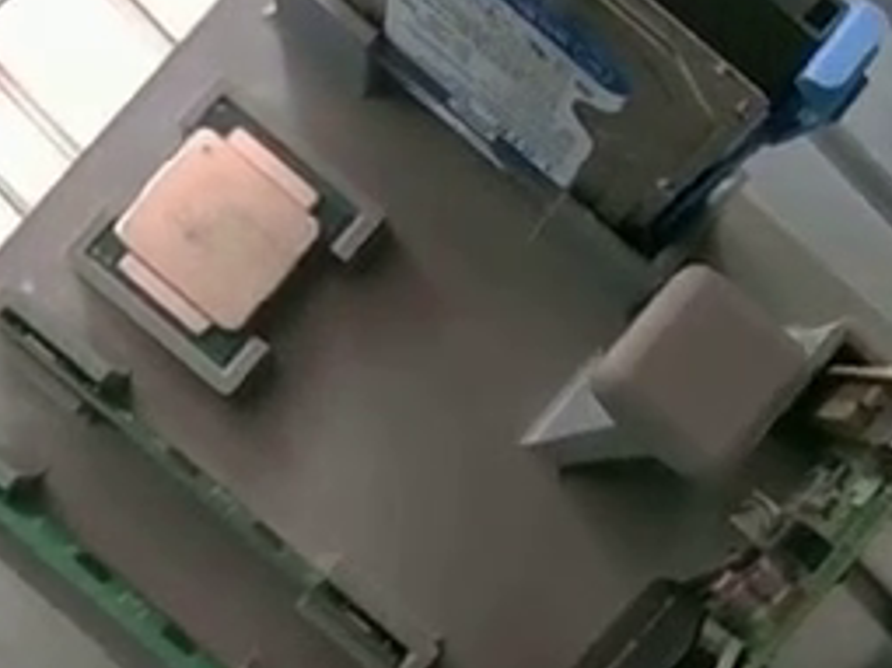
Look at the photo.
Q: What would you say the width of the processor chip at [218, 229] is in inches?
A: 1.9 inches.
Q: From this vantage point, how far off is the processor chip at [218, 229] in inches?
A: 14.1 inches.
